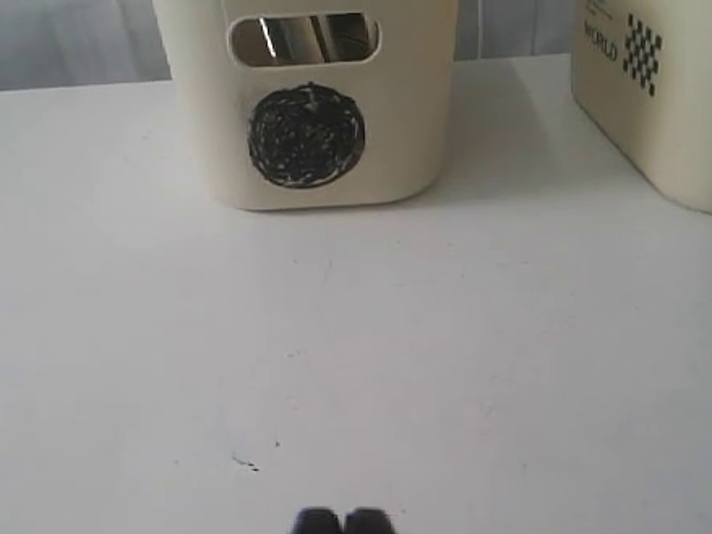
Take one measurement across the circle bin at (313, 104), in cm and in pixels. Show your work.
Actual span ≈ 15.5 cm
Opposite edges: (180, 105), (448, 105)
Span in pixels = 448 − 180 = 268 px
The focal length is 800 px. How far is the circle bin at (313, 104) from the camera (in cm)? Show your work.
Depth = focal length × actual span / span in pixels = 800 × 15.5 / 268 = 46.3 cm
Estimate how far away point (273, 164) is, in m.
0.465
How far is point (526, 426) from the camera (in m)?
0.338
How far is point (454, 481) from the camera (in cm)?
31.7
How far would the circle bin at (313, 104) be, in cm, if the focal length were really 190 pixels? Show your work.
Depth = focal length × actual span / span in pixels = 190 × 15.5 / 268 = 11.0 cm
